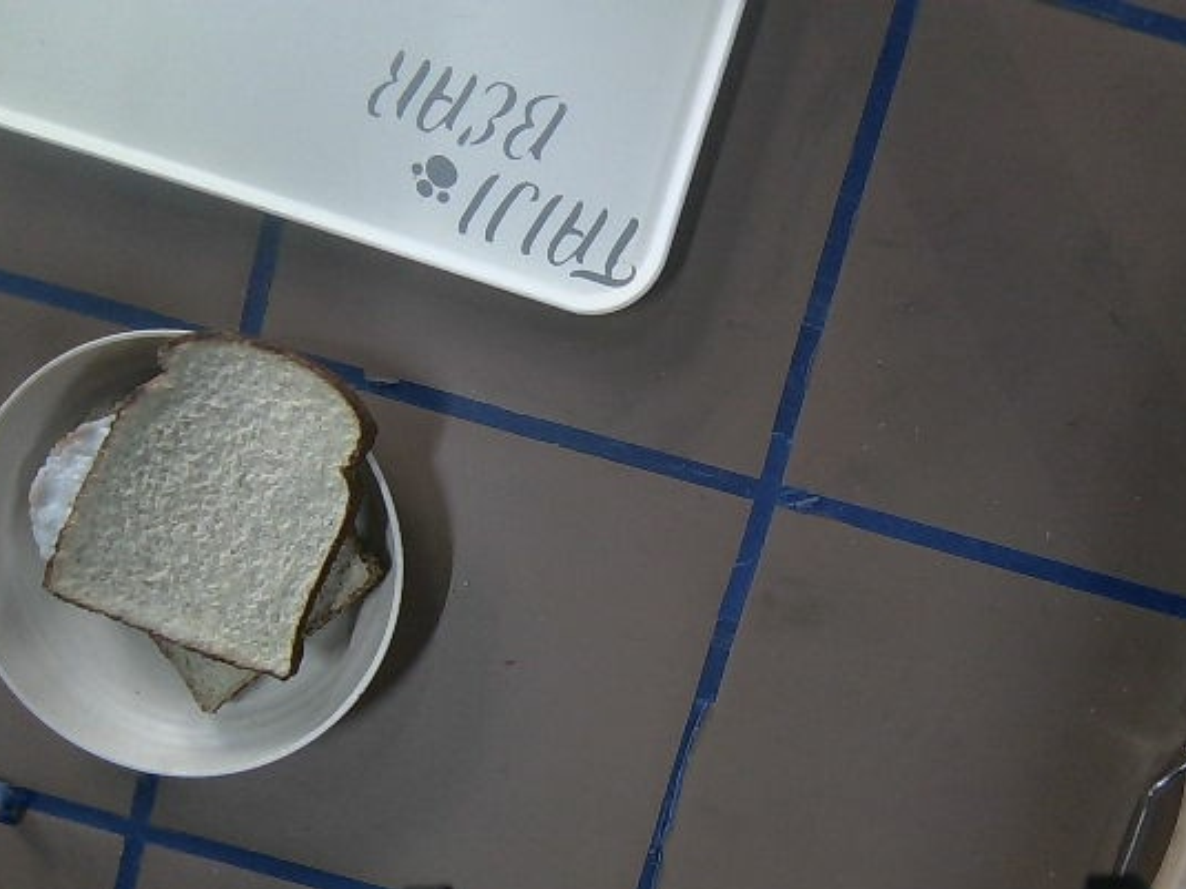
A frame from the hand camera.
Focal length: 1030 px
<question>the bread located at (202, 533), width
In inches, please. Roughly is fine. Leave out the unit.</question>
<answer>4</answer>
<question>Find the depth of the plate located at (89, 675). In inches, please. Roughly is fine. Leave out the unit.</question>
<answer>19</answer>
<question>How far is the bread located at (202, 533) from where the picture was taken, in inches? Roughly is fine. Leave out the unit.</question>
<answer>17</answer>
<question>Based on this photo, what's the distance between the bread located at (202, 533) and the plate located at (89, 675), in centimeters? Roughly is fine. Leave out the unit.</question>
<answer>11</answer>
